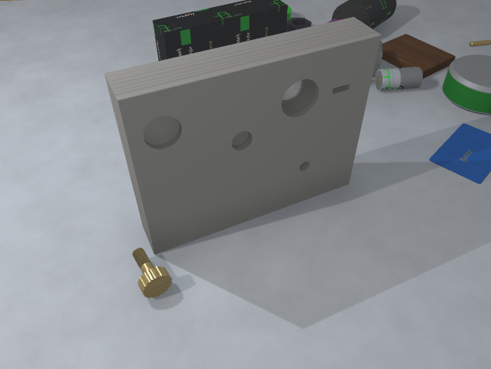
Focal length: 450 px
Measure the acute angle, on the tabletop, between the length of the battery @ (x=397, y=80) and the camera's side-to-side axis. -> 7°
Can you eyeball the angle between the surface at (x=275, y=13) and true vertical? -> 0°
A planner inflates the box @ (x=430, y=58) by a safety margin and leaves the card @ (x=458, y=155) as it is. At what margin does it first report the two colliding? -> 3.8 inches
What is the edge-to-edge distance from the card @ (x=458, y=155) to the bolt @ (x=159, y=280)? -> 11.4 inches
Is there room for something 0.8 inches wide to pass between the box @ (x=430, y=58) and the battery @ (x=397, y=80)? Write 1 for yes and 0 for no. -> 0
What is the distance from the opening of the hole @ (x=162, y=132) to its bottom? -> 0.2 inches
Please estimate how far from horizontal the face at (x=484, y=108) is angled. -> 90°
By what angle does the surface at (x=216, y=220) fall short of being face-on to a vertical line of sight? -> 90°
